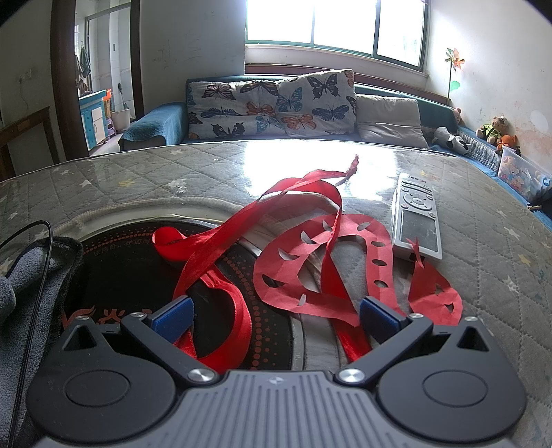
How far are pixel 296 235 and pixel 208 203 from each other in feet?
0.360

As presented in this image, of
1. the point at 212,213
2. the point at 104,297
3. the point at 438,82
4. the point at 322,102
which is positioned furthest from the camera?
the point at 438,82

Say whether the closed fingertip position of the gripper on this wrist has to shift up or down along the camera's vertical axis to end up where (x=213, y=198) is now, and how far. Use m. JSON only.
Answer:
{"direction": "up", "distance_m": 0.052}

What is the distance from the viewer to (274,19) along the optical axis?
4.295 ft

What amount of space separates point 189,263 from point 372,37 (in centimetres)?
219.9

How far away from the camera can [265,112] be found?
1058 mm

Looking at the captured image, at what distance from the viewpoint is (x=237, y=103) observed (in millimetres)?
1032

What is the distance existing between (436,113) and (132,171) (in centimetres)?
186.5

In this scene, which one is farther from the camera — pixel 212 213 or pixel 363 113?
pixel 363 113

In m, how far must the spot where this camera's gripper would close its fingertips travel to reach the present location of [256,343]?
0.047

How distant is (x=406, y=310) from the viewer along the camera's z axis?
137 mm

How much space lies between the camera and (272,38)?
136.4 cm

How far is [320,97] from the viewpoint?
1.039 metres

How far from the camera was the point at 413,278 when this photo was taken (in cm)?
15.6

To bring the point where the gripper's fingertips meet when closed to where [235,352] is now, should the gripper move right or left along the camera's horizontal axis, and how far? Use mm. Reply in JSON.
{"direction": "left", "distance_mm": 25}

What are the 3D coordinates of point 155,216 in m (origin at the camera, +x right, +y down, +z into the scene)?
(-0.132, 0.005, 0.214)

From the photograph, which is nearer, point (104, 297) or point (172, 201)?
point (104, 297)

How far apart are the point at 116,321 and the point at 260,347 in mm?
104

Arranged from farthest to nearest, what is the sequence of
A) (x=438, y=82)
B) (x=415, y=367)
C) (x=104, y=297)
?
(x=438, y=82) > (x=104, y=297) > (x=415, y=367)

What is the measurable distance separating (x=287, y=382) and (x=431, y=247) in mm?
196

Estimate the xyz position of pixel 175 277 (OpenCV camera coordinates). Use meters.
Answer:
(-0.078, 0.051, 0.152)

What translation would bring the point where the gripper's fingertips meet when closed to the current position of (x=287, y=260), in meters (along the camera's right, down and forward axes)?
(0.006, 0.002, 0.042)

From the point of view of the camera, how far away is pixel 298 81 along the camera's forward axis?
1.019 m

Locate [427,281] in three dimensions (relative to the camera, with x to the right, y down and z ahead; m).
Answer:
(0.127, 0.060, 0.153)

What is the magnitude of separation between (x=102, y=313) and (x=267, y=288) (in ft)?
0.421

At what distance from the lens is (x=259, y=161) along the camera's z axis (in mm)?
341

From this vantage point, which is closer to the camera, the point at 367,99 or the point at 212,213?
the point at 212,213
